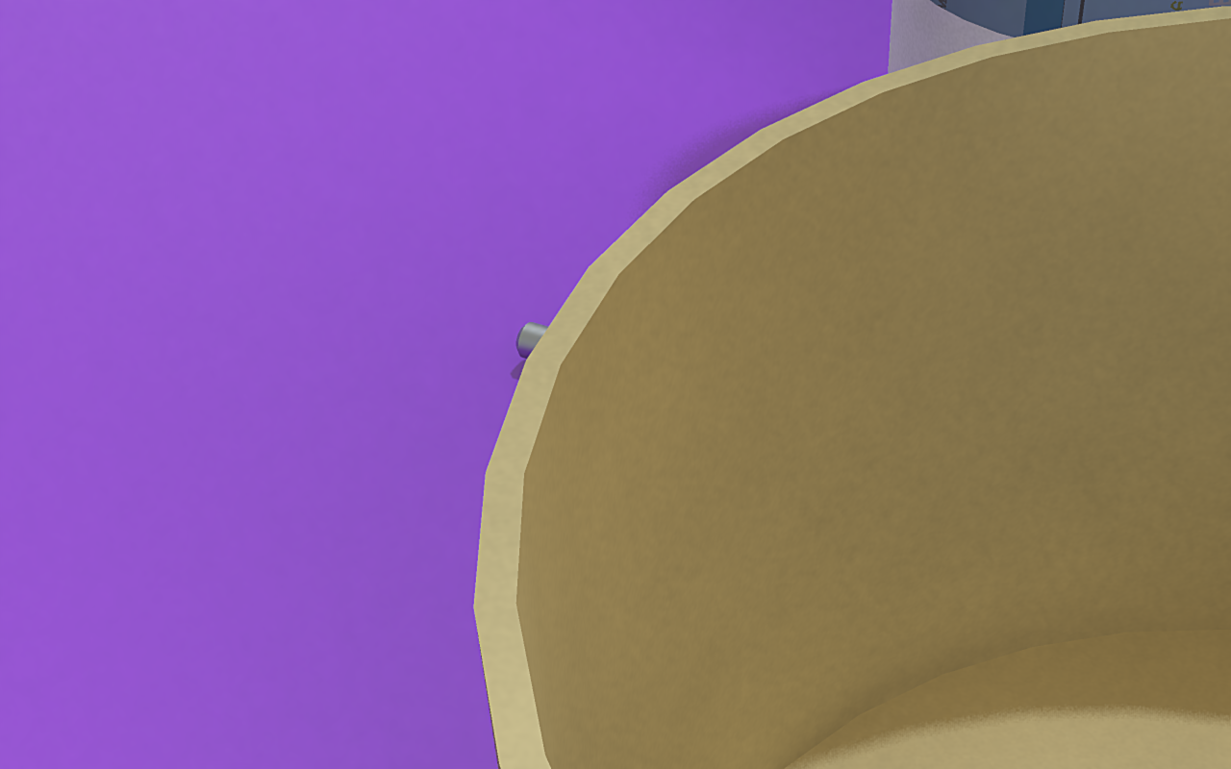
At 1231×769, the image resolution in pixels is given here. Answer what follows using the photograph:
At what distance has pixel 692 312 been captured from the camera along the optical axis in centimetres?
17.6

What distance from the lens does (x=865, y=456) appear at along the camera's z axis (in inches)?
8.38

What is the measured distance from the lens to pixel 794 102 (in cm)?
38.4

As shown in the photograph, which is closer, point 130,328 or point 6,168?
point 130,328

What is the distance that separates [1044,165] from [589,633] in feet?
0.253

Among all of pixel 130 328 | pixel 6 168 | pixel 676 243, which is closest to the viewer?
pixel 676 243

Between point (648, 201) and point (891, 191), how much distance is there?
0.162 metres

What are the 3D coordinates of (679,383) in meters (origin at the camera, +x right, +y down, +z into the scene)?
(0.006, 0.000, 0.178)

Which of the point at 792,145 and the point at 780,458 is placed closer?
the point at 792,145

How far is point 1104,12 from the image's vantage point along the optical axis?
305 mm

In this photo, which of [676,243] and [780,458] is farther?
[780,458]

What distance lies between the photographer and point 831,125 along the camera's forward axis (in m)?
0.183

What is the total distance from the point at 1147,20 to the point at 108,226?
22.2 cm

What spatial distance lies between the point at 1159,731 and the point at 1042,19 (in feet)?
0.435

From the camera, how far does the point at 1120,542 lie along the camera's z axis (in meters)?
0.239

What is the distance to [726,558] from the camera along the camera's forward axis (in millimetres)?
200

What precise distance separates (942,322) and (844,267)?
20 millimetres

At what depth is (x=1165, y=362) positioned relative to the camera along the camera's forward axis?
22.3cm

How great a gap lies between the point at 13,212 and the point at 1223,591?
240 millimetres

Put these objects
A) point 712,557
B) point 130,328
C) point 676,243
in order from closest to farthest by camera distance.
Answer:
point 676,243 → point 712,557 → point 130,328

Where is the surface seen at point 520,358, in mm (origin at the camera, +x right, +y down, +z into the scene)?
(-16, -5, 313)

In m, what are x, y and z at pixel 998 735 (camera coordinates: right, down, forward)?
(0.050, 0.046, 0.235)

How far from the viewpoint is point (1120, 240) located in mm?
211
